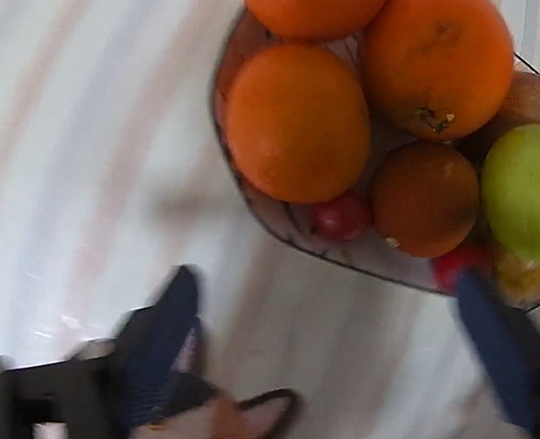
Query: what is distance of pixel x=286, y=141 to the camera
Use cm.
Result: 14.2 centimeters
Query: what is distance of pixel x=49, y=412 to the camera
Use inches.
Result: 2.7 inches
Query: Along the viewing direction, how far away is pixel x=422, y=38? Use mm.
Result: 142 millimeters
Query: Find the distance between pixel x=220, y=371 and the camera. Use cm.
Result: 19.8 centimeters
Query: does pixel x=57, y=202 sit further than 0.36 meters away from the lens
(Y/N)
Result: N
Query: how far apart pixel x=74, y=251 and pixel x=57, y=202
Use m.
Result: 0.025 meters
